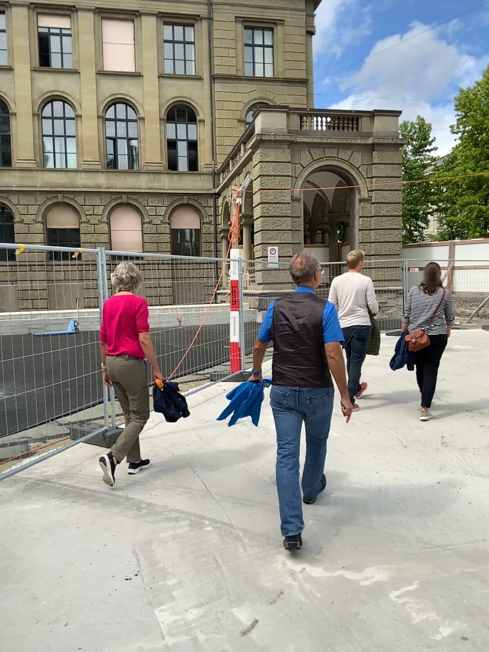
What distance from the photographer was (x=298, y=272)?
10.7 ft

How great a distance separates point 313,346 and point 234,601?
1407mm

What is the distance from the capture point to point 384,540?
316 centimetres

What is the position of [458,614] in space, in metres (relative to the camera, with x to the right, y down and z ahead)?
(0.96, 1.31, 2.45)

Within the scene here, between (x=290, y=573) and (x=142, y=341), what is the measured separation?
7.22 feet

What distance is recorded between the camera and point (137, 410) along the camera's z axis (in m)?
4.40

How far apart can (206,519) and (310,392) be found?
1.15 m

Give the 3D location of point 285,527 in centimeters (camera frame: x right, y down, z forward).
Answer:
(22, 115, 306)

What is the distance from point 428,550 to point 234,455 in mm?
2100

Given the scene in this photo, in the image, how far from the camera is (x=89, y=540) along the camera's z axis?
3359 mm

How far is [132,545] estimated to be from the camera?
10.7 feet

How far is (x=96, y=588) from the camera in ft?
9.25

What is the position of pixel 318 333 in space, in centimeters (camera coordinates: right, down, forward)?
(43, 6, 319)

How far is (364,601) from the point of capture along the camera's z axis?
8.50 ft

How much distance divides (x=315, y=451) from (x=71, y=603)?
67.8 inches

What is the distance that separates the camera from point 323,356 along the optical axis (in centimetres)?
320

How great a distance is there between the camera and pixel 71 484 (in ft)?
14.4
